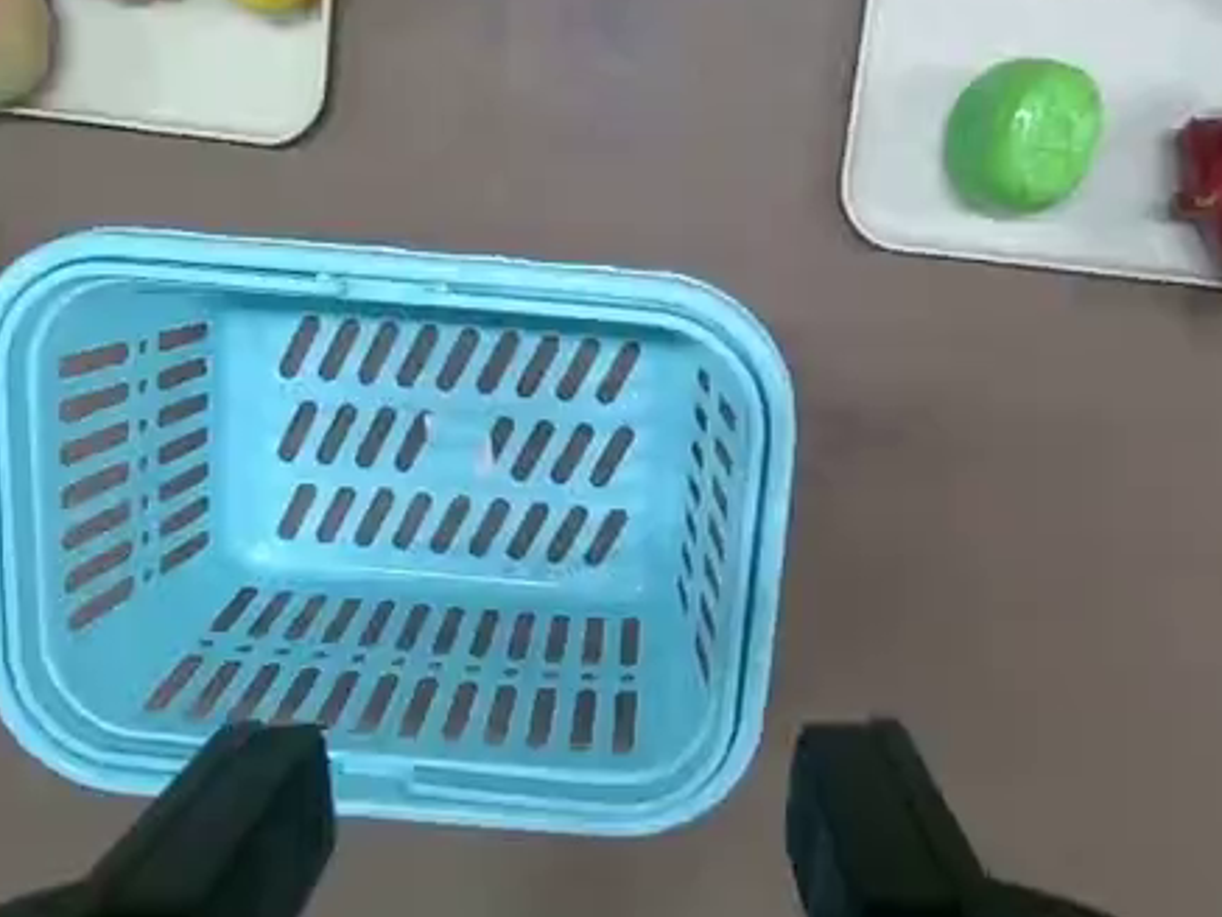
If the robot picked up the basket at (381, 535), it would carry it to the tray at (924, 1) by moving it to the right in the frame.
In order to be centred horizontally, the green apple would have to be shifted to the left.
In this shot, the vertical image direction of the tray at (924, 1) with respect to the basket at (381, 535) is up.
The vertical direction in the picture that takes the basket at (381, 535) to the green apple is up.
